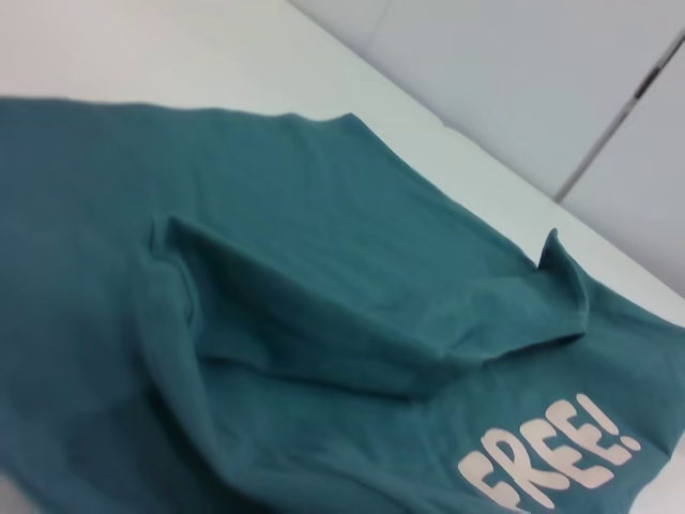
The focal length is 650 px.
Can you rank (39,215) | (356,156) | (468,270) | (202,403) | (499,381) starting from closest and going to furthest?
(202,403) → (39,215) → (499,381) → (468,270) → (356,156)

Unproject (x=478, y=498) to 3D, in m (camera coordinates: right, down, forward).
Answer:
(0.073, 0.121, 0.335)

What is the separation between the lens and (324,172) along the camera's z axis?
56.8cm

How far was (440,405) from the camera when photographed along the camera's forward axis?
14.98 inches

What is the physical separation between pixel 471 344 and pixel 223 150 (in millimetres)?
238

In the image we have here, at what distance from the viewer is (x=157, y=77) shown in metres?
0.567

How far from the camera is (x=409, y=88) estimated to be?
3.200 ft

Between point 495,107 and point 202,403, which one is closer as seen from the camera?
point 202,403

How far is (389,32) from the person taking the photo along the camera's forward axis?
0.981 metres

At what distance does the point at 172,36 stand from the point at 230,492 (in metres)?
0.535

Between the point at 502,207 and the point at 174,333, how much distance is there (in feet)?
1.698

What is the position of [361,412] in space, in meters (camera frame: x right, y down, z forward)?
(0.013, 0.080, 0.342)

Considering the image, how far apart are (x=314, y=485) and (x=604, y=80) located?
2.340 feet

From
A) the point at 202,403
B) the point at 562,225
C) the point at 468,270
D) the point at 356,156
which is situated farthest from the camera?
the point at 562,225

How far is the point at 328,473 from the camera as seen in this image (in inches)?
11.48

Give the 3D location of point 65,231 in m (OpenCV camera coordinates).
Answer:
(-0.139, -0.015, 0.338)

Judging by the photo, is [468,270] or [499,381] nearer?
[499,381]

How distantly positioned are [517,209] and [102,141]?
0.498 m

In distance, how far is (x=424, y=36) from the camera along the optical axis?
948 millimetres

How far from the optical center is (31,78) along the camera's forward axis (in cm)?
45.7

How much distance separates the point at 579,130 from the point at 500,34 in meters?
0.169

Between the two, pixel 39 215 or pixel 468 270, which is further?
pixel 468 270

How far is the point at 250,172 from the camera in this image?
500 millimetres
